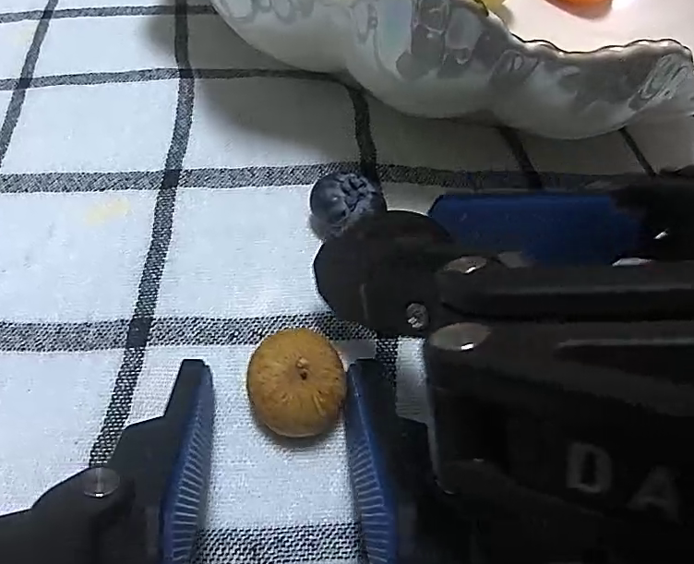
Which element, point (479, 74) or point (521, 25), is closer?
point (479, 74)

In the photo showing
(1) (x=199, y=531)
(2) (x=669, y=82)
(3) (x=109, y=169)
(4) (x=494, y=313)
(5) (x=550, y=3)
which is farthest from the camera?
(5) (x=550, y=3)

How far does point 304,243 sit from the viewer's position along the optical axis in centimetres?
15.6

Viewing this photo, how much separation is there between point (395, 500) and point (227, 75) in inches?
6.43

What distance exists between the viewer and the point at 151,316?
0.14 m

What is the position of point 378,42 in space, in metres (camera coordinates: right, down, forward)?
(0.009, -0.060, 0.133)

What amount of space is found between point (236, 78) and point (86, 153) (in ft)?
0.20

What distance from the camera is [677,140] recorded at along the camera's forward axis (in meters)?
0.21

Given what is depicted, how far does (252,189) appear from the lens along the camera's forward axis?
16.5 cm

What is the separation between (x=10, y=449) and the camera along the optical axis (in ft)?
0.36

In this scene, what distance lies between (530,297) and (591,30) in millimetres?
235

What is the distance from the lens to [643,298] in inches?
2.45

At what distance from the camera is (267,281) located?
0.483ft

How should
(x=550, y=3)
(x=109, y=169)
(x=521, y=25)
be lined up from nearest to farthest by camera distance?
(x=109, y=169), (x=521, y=25), (x=550, y=3)

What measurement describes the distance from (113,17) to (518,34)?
17.7 centimetres

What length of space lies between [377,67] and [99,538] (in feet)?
0.42

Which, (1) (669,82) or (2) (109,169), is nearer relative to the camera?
(1) (669,82)

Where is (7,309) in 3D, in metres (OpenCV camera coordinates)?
(-0.086, 0.009, 0.128)

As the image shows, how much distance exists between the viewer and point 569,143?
20.0 cm

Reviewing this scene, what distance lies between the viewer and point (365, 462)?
95mm

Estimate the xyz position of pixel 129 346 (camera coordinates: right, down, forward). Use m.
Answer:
(-0.052, 0.016, 0.129)

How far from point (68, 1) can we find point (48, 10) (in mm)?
11

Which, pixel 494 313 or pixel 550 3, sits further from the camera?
pixel 550 3
